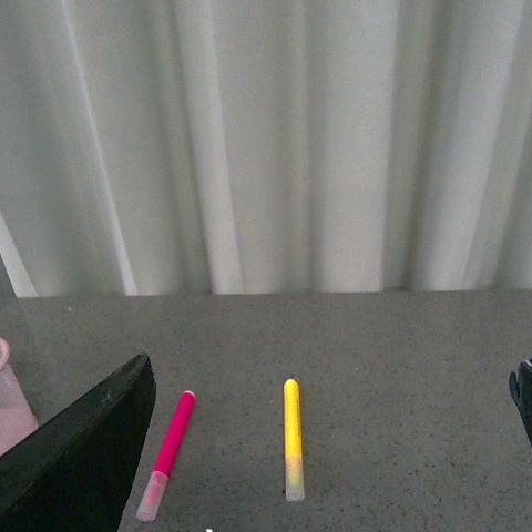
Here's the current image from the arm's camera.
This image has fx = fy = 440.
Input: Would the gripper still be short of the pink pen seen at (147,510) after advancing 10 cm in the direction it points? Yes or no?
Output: Yes.
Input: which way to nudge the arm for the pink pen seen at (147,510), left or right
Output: left
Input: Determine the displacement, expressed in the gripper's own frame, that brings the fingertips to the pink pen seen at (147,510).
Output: Left: 12.3 cm; down: 27.0 cm; forward: 13.0 cm.
